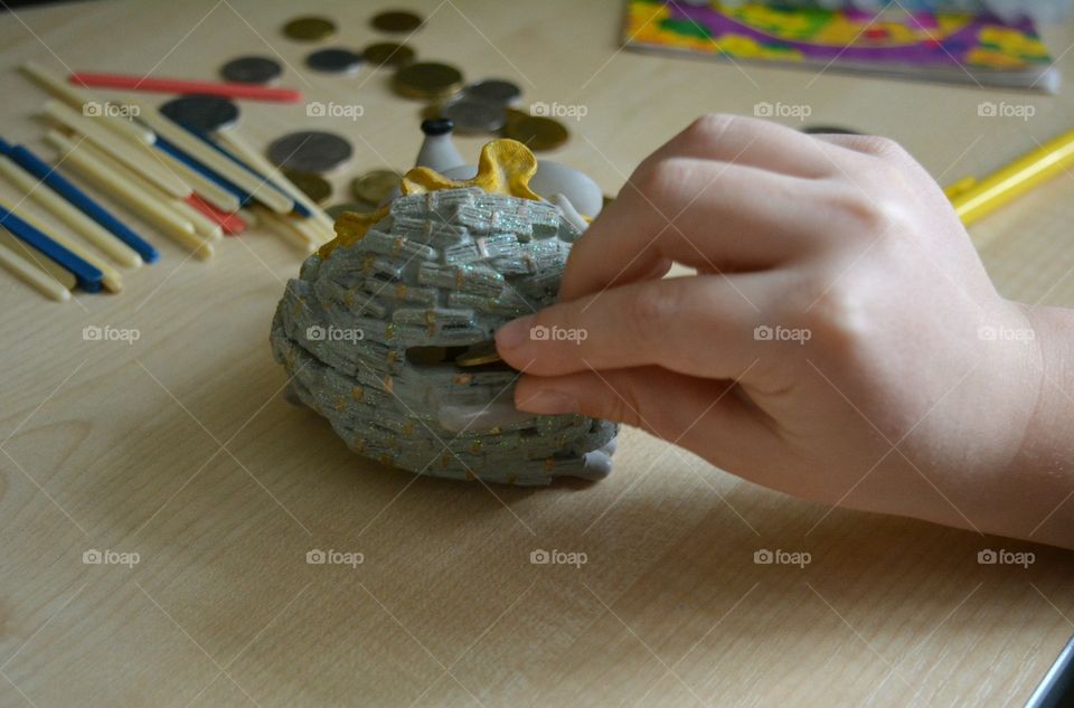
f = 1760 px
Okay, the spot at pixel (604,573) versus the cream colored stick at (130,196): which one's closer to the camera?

The spot at pixel (604,573)

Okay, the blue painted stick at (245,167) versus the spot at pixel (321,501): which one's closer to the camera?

The spot at pixel (321,501)

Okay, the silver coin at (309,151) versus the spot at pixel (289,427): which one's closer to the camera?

The spot at pixel (289,427)

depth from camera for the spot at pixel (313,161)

Around 51.4 centimetres

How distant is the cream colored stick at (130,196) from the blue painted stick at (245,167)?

Around 3.5 centimetres

